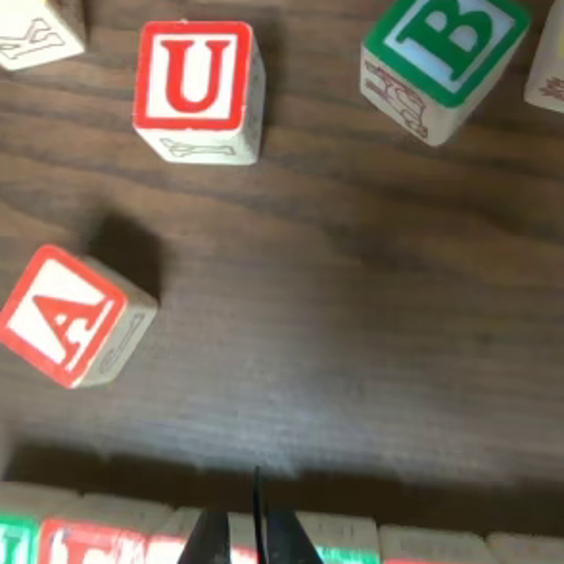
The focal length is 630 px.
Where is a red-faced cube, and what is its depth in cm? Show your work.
Position in the image: (77, 315)
Edges: (18, 285), (128, 354)
Span in the image = √((128 − 18)² + (354 − 285)²) = 130 px
True span ≈ 3.7 cm
Depth = focal length × true span / span in the image = 630 × 3.7 / 130 = 17.9 cm
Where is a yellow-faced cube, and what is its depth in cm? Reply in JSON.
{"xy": [22, 25], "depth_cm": 18.0}
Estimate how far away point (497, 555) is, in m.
0.160
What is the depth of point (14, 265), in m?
0.205
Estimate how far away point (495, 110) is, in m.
0.179
